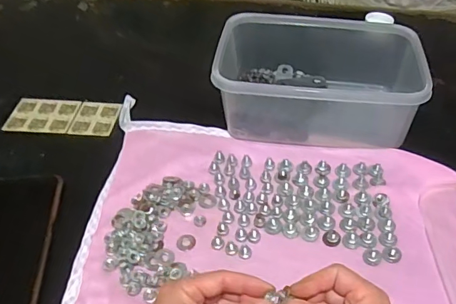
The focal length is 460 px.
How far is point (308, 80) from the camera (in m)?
0.540
